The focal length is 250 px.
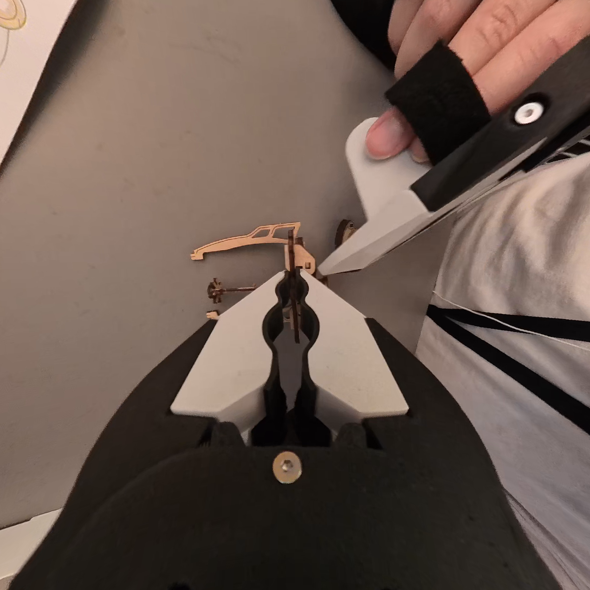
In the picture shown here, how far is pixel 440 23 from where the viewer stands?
9.9 cm

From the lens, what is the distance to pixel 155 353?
0.184 m

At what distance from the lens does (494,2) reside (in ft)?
0.282

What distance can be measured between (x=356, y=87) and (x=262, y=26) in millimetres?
75

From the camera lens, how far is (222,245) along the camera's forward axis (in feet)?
0.567

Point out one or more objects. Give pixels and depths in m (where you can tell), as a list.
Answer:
- thin dark wooden plate (293, 287)
- gear axle (223, 289): 0.177 m

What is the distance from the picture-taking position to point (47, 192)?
0.131 meters

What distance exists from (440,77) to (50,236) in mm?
199

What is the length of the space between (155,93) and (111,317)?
136 millimetres

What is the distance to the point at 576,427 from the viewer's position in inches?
7.72

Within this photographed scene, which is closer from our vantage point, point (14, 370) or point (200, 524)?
point (200, 524)

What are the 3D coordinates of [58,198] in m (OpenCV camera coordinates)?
(-0.127, -0.052, 0.133)

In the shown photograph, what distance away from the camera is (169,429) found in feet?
0.199

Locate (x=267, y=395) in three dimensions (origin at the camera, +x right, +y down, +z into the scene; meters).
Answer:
(-0.008, 0.029, 0.071)

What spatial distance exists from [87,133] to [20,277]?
3.42 inches

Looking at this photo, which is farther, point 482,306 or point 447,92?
point 482,306

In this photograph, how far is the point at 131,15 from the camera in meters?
0.123
